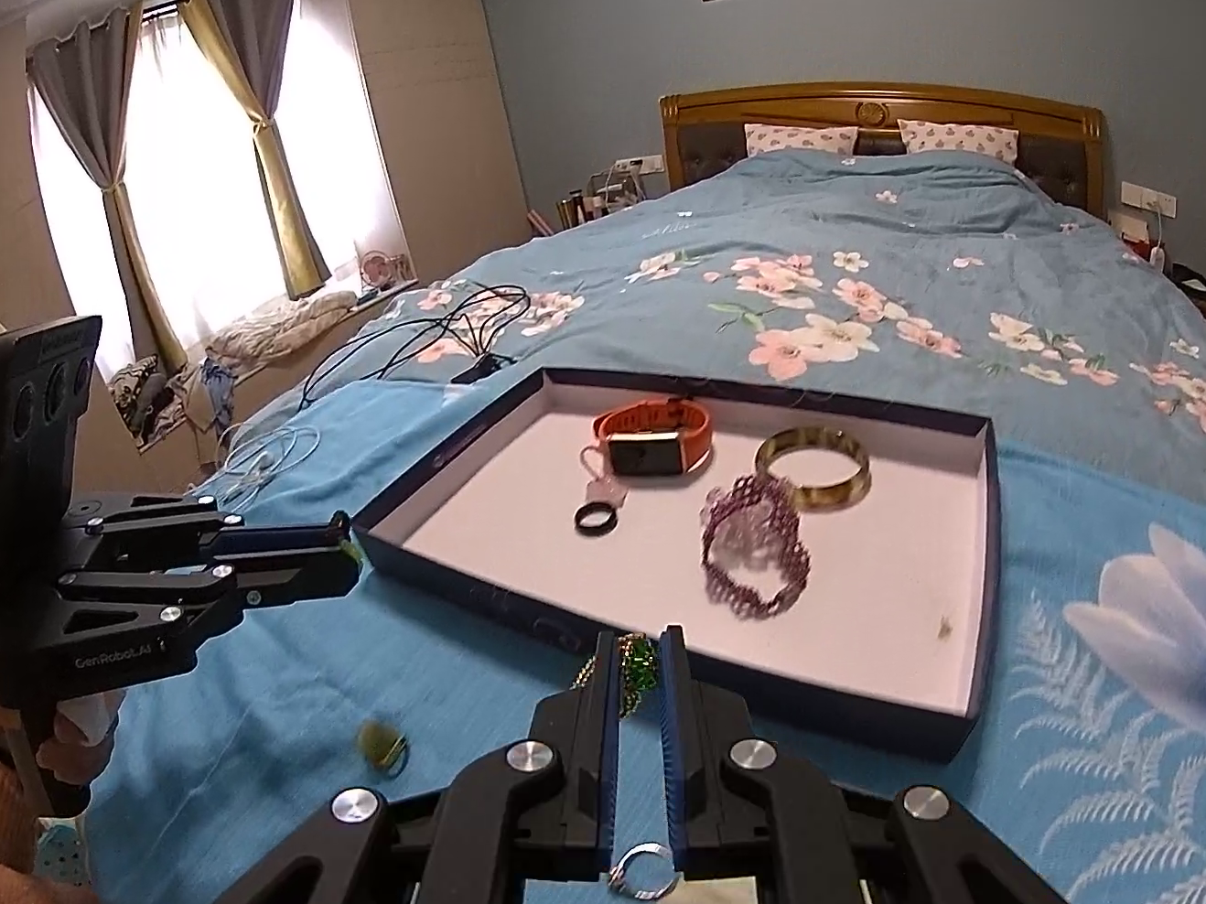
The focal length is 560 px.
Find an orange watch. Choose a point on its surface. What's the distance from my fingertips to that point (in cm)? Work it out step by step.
Where the fingertips would meet: pixel (638, 666), depth: about 12.9 cm
Orange watch: pixel (659, 436), depth: about 29.7 cm
Forward = object depth - fingertip depth = 29.7 - 12.9 = 16.8 cm
Right of the fingertips: about 1.2 cm
Down from the fingertips: about -7.6 cm
Straight-line distance = sqrt(forward^2 + right^2 + down^2) = sqrt(16.8^2 + 1.2^2 + (-7.6)^2) = 18.5 cm
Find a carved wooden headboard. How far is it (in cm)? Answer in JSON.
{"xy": [710, 147], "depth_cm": 194.6}
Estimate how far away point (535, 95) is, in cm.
224.9
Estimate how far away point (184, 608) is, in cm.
12.7
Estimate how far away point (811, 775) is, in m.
0.073
